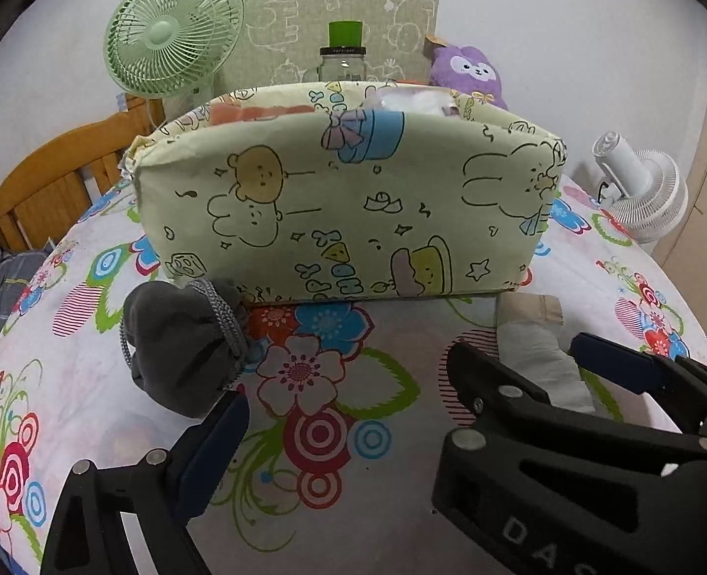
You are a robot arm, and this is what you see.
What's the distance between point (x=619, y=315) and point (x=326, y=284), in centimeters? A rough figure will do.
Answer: About 20 cm apart.
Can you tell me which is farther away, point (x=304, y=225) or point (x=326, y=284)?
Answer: Point (x=326, y=284) is the more distant one.
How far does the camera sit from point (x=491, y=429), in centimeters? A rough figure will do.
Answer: It's roughly 6 cm from the lens.
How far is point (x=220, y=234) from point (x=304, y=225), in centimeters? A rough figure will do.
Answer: Close to 4 cm.
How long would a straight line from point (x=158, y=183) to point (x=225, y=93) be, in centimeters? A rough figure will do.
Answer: ~55 cm
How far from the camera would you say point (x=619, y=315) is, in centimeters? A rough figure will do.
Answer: Point (x=619, y=315) sits about 15 cm away.
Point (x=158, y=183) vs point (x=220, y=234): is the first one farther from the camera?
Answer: No
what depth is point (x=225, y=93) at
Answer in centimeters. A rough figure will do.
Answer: Estimated at 48 cm.
